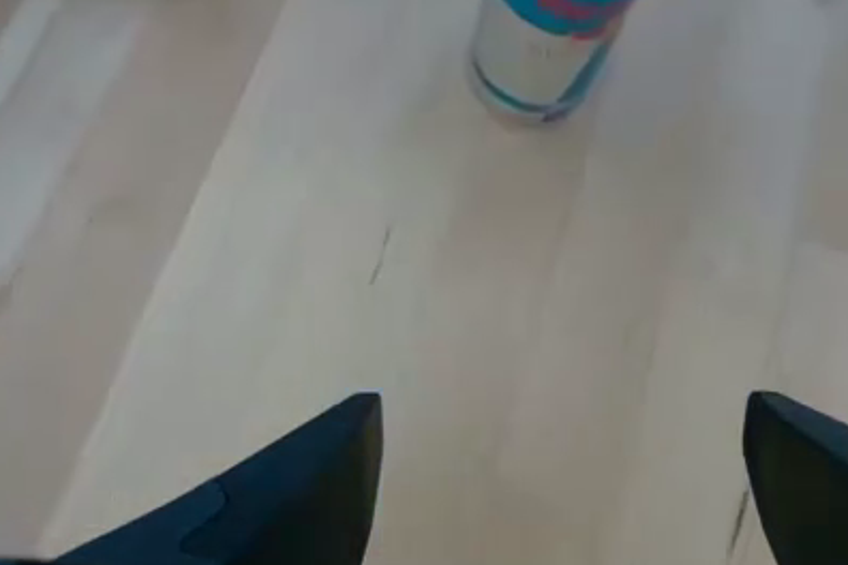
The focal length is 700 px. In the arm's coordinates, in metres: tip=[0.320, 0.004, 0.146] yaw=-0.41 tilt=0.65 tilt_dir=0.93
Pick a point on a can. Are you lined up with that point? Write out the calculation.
Can: at (562, 16)
Where the gripper would land, going straight down: (451, 466)
Error right in the image ≈ 0.023 m
Error up in the image ≈ 0.130 m
Image right, in the arm's axes = (cos(yaw), sin(yaw)) = (cos(-0.41), sin(-0.41)) = (0.917, -0.399)
Image up, in the arm's axes = (-sin(yaw), cos(yaw)) = (0.399, 0.917)
Move = error right × image right + error up × image up = 0.023 × (0.917, -0.399) + 0.130 × (0.399, 0.917) = (0.073, 0.110) m
New position = tip + move = (0.320, 0.004) + (0.073, 0.110) = (0.393, 0.114) m
Distance to move = √(0.073² + 0.110²) = 0.132 m
Lined up (within 0.02 m)? 0.132 ≥ 0.02, so no
